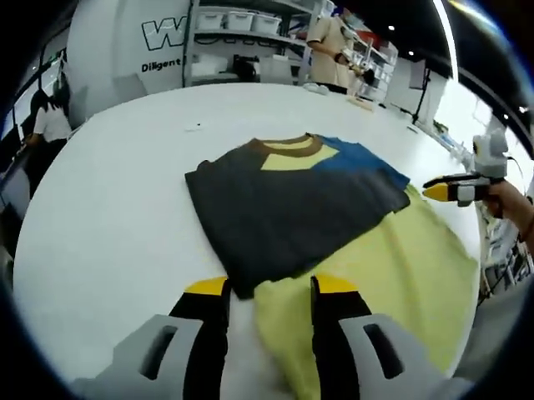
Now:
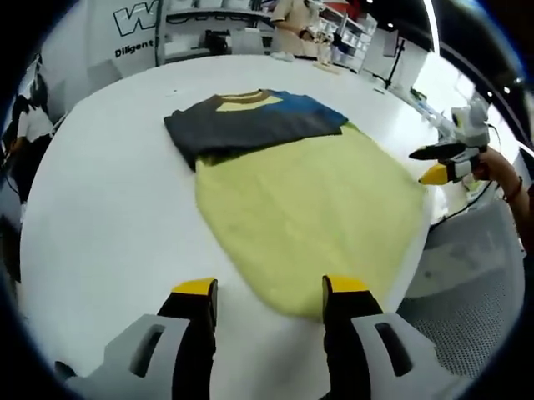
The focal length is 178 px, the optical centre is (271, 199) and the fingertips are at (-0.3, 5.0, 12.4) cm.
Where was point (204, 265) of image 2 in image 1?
out of view
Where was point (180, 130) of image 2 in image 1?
[208, 196]
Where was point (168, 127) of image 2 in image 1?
[190, 188]
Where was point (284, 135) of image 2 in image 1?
[359, 214]
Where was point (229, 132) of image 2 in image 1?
[280, 208]
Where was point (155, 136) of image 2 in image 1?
[173, 198]
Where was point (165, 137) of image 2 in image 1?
[186, 205]
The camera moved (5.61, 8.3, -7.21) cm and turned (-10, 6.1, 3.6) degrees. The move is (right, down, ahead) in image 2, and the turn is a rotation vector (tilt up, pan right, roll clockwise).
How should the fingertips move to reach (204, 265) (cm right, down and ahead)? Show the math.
Match in image 1: out of view, so can't triangulate
Depth ≈ 13.6 cm
Right of the camera ≈ -5.6 cm
Down from the camera ≈ 5.6 cm
Offset = (right, down, depth) − fingertips = (-5.6, 5.6, 13.6) − (-0.3, 5.0, 12.4) = (-5.3, 0.6, 1.2) cm
Between the fingers? no
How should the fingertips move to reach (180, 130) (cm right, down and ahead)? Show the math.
Match in image 1: (208, 196)
Lens distortion: too large to triangulate
Depth ≈ 22.2 cm
Right of the camera ≈ -13.3 cm
Down from the camera ≈ -10.2 cm
Offset = (right, down, depth) − fingertips = (-13.3, -10.2, 22.2) − (-0.3, 5.0, 12.4) = (-13.0, -15.2, 9.8) cm
Between the fingers? no
